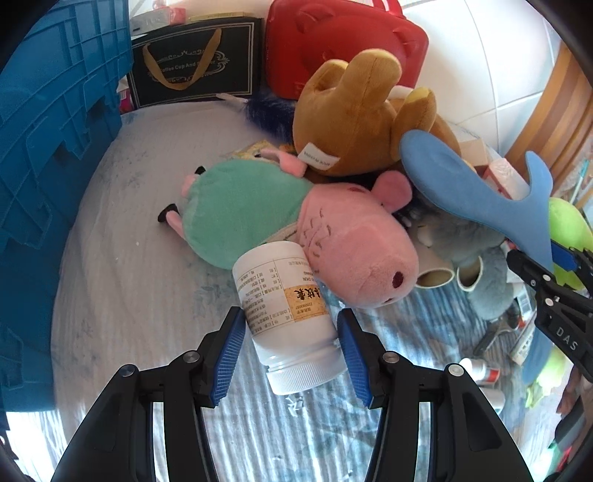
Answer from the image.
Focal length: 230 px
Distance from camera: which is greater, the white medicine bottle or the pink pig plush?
pink pig plush
